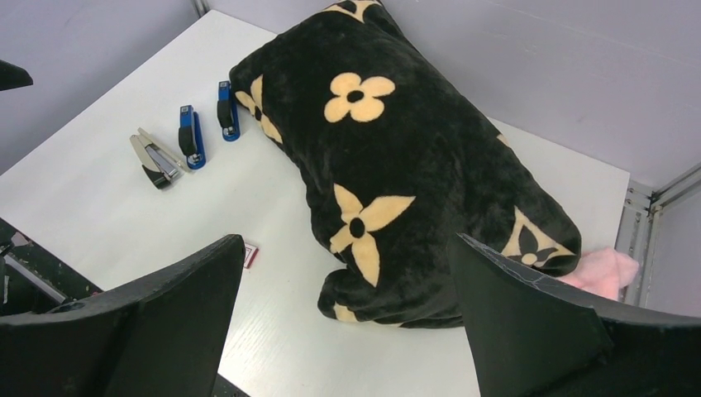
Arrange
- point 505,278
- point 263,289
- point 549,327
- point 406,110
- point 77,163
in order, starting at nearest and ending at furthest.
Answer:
point 549,327, point 505,278, point 406,110, point 263,289, point 77,163

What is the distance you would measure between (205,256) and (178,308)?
2.3 cm

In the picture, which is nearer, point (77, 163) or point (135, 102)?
point (77, 163)

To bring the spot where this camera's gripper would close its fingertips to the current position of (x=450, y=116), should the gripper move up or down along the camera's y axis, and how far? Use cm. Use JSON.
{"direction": "up", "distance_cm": 13.8}

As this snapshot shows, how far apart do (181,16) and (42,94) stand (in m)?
0.391

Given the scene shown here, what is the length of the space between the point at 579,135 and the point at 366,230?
522mm

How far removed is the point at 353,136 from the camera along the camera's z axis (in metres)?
0.522

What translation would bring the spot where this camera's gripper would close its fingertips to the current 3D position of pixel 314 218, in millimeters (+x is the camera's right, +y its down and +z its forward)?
(-56, 15, 457)

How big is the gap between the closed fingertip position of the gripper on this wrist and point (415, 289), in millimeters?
346

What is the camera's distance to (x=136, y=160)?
731 mm

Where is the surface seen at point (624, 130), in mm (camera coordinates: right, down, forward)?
(510, -129, 655)

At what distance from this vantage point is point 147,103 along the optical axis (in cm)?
80.9

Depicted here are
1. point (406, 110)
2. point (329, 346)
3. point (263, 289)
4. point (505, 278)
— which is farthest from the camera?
point (263, 289)

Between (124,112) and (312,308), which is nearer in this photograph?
(312,308)

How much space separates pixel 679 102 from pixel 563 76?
0.574 feet

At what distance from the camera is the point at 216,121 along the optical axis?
2.563 feet

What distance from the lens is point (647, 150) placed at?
2.169ft

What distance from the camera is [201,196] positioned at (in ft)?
2.264

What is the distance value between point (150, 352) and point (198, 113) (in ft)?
2.628

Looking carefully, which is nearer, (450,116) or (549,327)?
(549,327)

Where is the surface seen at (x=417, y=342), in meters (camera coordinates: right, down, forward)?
(0.107, 0.224, 0.559)

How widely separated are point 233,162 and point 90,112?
1.223ft

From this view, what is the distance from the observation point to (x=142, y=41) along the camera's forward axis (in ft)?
2.929

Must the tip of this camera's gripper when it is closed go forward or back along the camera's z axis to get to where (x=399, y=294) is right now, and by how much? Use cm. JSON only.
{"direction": "forward", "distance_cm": 32.3}

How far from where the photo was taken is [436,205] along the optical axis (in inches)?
18.15

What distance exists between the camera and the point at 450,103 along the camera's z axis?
532mm

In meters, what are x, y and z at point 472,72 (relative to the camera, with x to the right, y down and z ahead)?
(0.255, -0.263, 0.734)
